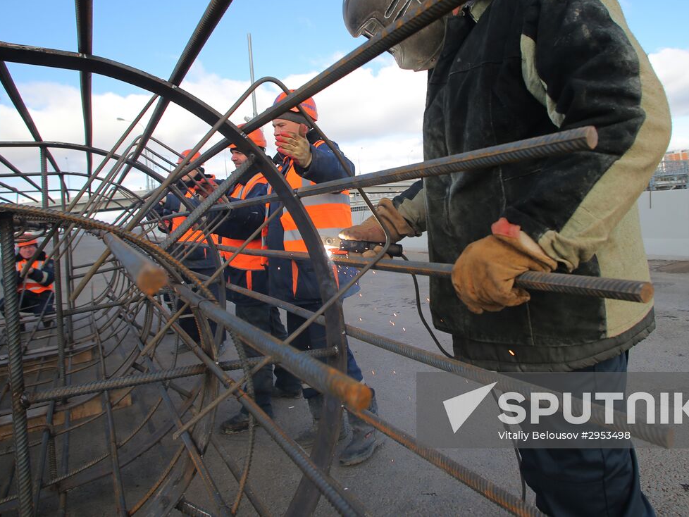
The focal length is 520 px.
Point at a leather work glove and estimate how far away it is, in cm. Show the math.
Pixel: (497, 268)
Edge pixels: (461, 300), (531, 238)
Span in pixels = sqrt((531 - 461)**2 + (300 - 238)**2) = 94 px
Real span ~ 17.1 cm
Distance from the camera = focal length * real span / span in pixels = 520 * 17.1 / 94 = 94.6 cm
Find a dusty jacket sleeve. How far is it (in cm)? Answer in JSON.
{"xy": [578, 98], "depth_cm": 98.3}
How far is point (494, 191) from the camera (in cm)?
120.7
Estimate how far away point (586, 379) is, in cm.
113.4
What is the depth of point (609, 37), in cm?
101.4
